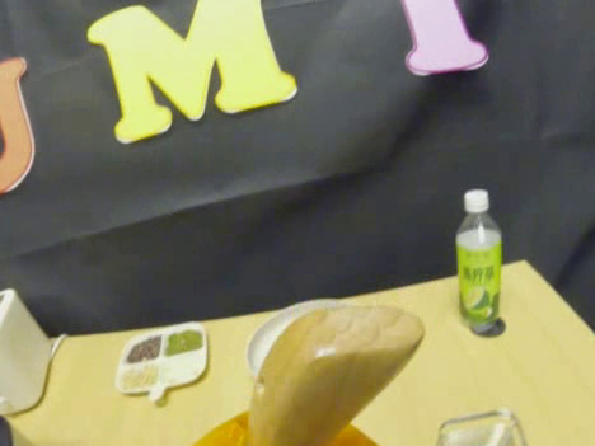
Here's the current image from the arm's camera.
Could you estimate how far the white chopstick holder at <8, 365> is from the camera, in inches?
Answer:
19.6 in
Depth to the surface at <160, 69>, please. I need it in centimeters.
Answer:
69.7 cm
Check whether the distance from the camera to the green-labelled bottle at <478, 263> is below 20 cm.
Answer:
no
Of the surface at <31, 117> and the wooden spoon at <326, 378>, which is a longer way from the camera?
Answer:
the surface at <31, 117>
